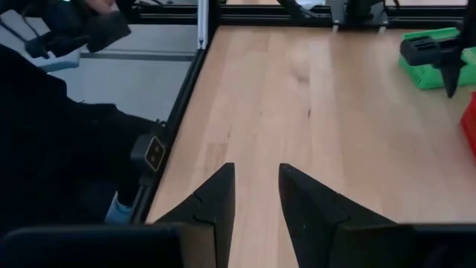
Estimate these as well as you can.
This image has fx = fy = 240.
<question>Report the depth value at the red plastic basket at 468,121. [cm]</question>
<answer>38.2cm</answer>
